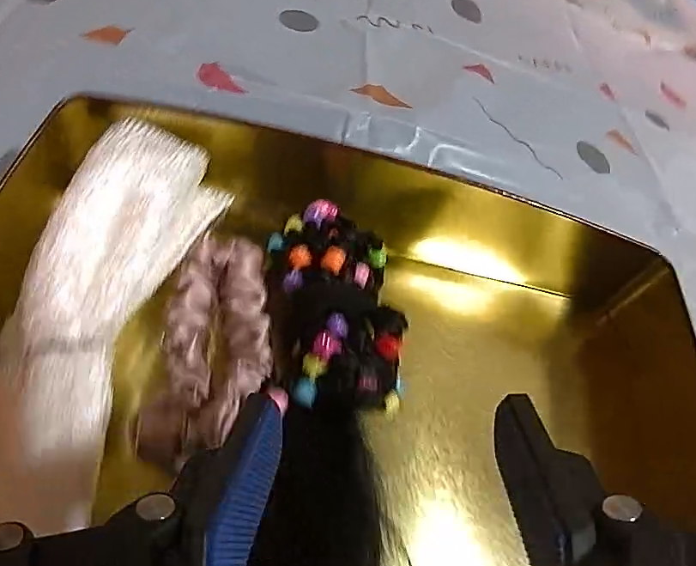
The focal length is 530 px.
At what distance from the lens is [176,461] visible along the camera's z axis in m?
0.154

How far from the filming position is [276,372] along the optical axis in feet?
0.554

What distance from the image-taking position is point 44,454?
0.409ft

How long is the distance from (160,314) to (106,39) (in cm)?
18.6

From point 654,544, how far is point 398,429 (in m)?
0.137

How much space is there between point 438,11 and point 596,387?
319 mm

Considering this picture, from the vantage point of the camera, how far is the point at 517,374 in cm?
22.4

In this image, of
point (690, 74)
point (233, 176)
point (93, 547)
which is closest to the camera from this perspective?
point (93, 547)

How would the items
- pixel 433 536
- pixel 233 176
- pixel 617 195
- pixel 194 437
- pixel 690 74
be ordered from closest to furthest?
1. pixel 194 437
2. pixel 433 536
3. pixel 233 176
4. pixel 617 195
5. pixel 690 74

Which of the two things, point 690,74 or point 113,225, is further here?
point 690,74

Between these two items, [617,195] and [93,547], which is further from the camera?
[617,195]

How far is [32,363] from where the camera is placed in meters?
0.134

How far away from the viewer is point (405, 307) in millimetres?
225

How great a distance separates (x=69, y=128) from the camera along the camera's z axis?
0.176 meters

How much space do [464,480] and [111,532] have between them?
15.1cm

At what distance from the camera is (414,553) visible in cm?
17.2

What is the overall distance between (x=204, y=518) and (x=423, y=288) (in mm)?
169

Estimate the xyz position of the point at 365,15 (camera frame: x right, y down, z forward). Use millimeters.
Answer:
(10, -193, 346)

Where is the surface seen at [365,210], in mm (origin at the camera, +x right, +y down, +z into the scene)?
(7, -30, 218)

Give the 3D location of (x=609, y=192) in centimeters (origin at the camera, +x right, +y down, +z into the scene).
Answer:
(17.9, -6.1, 32.6)

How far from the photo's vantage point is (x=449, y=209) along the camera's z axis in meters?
0.214

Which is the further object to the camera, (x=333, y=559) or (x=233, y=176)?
(x=233, y=176)

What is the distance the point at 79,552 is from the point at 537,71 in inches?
17.26
